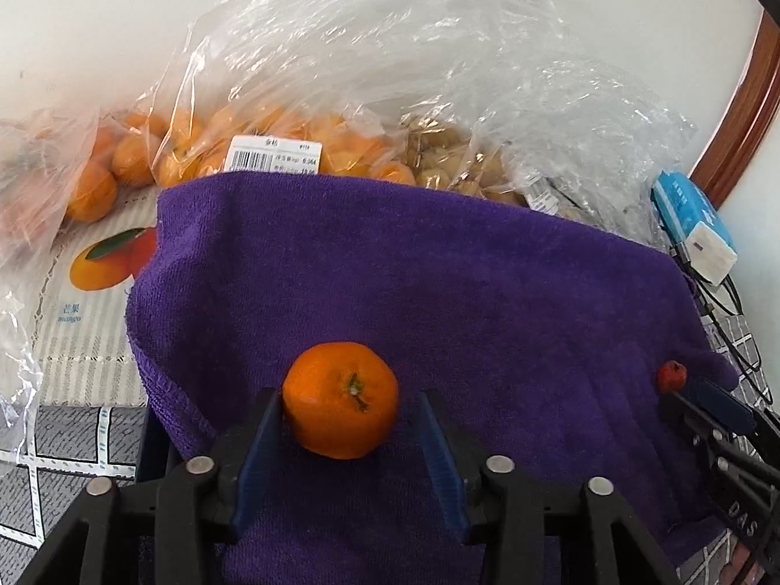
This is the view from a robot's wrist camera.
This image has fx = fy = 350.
Operator: With the camera as the reference point, is the orange mandarin farther or closer than the purple towel near column 412, row 281?
Robot: Closer
Operator: Is the orange mandarin narrow enough for gripper fingers that max out at 3 inches? Write 1 for yes and 0 for no.
Robot: 1
Operator: To get the purple towel near column 412, row 281 onto the orange mandarin, is the required image direction down or up?
Robot: Down
